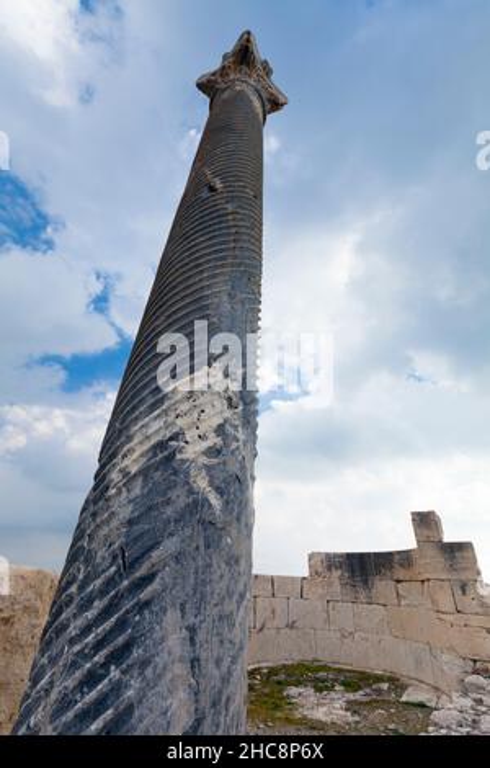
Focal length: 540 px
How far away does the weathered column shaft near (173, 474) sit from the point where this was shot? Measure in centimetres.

around 324 cm

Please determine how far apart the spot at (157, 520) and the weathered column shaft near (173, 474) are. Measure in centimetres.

around 28 cm

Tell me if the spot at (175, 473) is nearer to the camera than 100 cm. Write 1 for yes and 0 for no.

0

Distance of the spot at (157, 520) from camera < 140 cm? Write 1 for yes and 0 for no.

0

